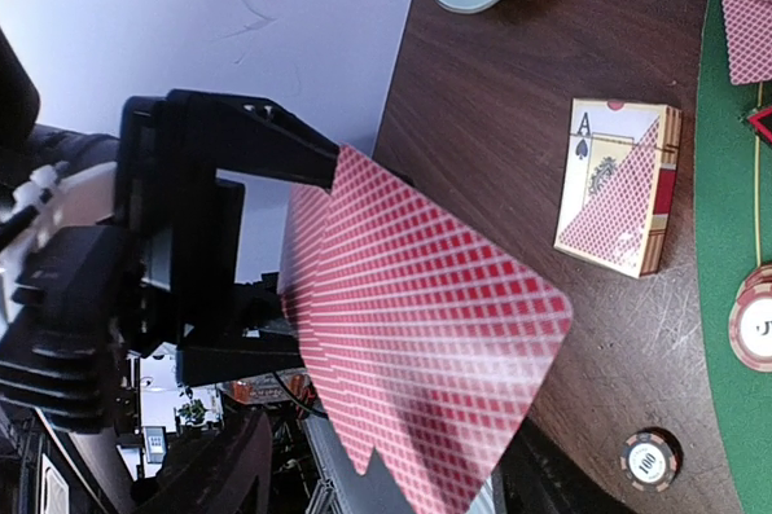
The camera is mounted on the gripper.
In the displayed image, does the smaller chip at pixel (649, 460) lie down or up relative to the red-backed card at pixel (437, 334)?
Down.
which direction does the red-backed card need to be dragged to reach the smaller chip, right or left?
Right.
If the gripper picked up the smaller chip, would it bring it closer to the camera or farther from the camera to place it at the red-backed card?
Closer.
